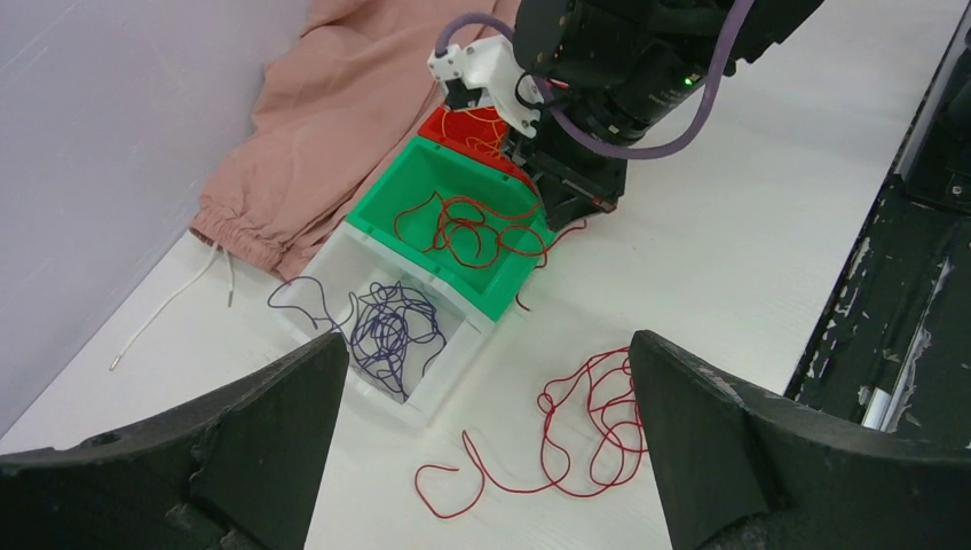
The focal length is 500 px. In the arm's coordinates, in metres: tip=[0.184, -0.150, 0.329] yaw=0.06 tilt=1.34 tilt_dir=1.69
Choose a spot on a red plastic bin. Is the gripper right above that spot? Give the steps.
Red plastic bin: pixel (466, 131)
Going straight down, the gripper lands at: (583, 453)
Offset right in the picture ≈ -0.093 m
Offset up in the picture ≈ 0.335 m
Picture right, in the arm's axes = (cos(yaw), sin(yaw)) = (cos(0.06), sin(0.06)) = (0.998, 0.060)
Picture up, in the arm's axes = (-sin(yaw), cos(yaw)) = (-0.060, 0.998)
Move = offset right × picture right + offset up × picture up = -0.093 × (0.998, 0.060) + 0.335 × (-0.060, 0.998) = (-0.113, 0.329) m
Goal = tip + move = (0.184, -0.150) + (-0.113, 0.329) = (0.071, 0.179) m
Length of the move = √((-0.113)² + 0.329²) = 0.348 m
Lined up (within 0.02 m)? 0.348 ≥ 0.02, so no
